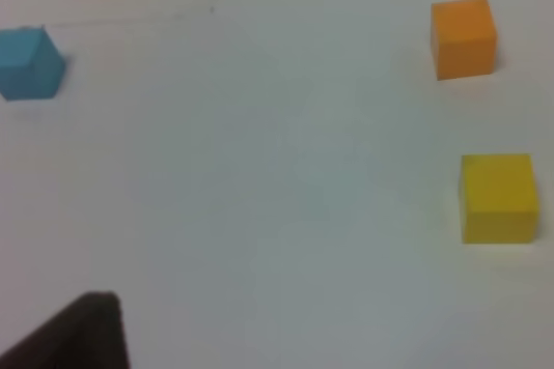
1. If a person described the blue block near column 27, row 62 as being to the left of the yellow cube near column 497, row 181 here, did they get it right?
yes
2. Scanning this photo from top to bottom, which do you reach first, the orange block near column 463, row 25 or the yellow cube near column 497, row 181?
the orange block
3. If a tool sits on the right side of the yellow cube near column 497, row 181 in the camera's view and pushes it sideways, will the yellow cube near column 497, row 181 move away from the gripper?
no
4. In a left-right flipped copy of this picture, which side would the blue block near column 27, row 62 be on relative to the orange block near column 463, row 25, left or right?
right
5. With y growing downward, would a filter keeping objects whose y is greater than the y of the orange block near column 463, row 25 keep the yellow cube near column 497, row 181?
yes
